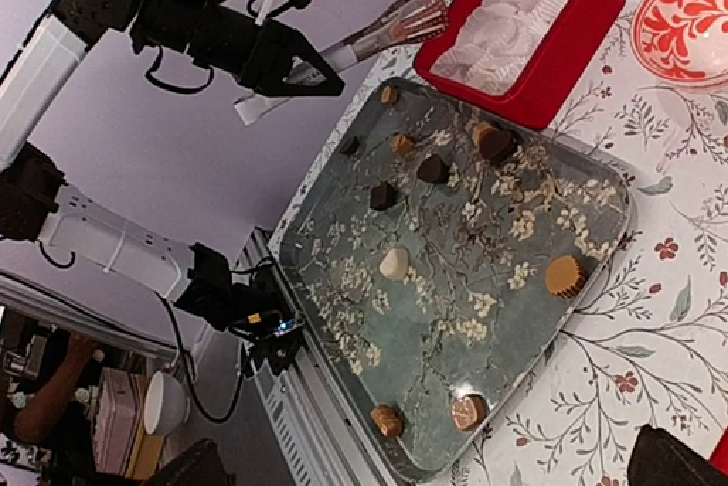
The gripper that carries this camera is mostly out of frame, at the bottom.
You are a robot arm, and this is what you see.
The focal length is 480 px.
1. In the image from the wrist camera, what shift lines the gripper up on the red box seen at x=530, y=104, in meters? A rough figure will do. Positive means right and up.
[+0.09, +0.01]
2. how much further does the gripper need to advance to be level with the red box seen at x=530, y=104
(Unit: meters) A rough figure will do.
0.35
